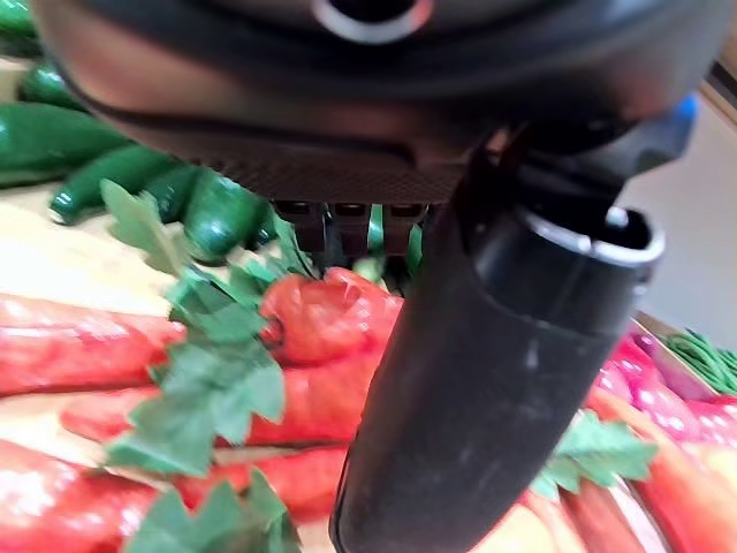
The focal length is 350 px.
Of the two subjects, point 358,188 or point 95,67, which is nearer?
point 95,67

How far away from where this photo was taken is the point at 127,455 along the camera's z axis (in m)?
0.097

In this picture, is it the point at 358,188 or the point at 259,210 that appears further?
the point at 259,210

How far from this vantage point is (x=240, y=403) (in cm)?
11.8

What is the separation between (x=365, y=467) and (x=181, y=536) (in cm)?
5.6

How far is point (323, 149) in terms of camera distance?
0.174 feet

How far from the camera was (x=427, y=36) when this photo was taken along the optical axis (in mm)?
39

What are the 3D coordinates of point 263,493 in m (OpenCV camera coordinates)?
(-0.036, 0.059, 0.101)

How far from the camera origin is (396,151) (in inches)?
2.10

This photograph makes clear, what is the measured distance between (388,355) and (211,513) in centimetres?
7.2

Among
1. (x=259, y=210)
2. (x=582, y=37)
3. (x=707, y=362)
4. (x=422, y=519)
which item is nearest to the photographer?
(x=582, y=37)

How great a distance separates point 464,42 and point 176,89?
0.036 meters

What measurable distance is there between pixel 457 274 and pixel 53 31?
6.0cm

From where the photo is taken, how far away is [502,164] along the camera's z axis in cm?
5.0

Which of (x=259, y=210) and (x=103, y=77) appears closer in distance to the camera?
(x=103, y=77)

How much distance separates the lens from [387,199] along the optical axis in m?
0.085

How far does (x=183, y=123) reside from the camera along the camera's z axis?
4.9 centimetres

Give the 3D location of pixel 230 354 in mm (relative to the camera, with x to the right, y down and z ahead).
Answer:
(-57, 24, 128)

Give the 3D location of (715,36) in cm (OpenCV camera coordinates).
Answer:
(4.0, -3.1, 4.1)

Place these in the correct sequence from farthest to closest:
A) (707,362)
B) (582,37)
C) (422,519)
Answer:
(707,362) > (422,519) > (582,37)

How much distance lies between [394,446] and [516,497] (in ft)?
0.085

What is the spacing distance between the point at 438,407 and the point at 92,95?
6.8cm

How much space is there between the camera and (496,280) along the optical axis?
0.048m
